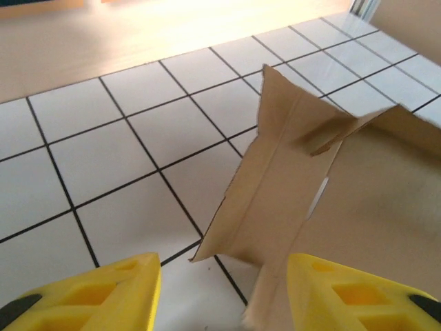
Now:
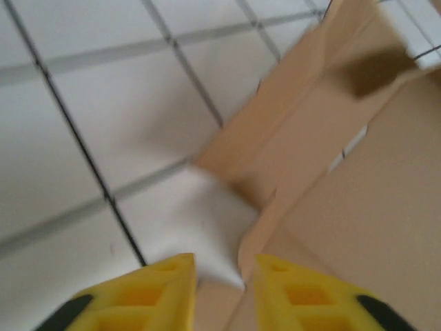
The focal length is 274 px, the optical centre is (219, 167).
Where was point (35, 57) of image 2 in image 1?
[155, 165]
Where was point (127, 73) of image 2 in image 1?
[204, 164]
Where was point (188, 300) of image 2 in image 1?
on the gripper
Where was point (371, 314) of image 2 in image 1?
on the gripper
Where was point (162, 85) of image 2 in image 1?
[225, 167]
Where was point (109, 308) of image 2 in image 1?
on the gripper
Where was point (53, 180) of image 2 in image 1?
[173, 231]
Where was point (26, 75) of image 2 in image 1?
[152, 175]
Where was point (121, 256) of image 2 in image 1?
[216, 272]
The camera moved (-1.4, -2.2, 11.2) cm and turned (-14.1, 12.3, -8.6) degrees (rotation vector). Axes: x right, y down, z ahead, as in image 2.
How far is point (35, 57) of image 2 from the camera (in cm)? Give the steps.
Same point in image 1: (155, 165)
Lens distortion: small
With the camera's turn undone = (155, 165) rotated by (14.1, -12.3, 8.6) degrees = (91, 77)
Disparity in x = 91 - 35 = 56 px
Pixels from centre = 91 - 219 = -128 px
Depth = (focal length * move right - pixels from centre * move ahead) / disparity = (274 * (-1.4) - (-128) * 11.2) / 56 = (-383.6 - (-1433.6)) / 56 = 1050 / 56 = 18.8 cm
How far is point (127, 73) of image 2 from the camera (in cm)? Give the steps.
Same point in image 1: (204, 164)
Lens distortion: small
With the camera's turn undone = (204, 164) rotated by (14.1, -12.3, 8.6) degrees = (148, 87)
Disparity in x = 148 - 127 = 21 px
Pixels from centre = 148 - 219 = -71 px
Depth = (focal length * move right - pixels from centre * move ahead) / disparity = (274 * (-1.4) - (-71) * 11.2) / 21 = (-383.6 - (-795.2)) / 21 = 411.6 / 21 = 19.6 cm
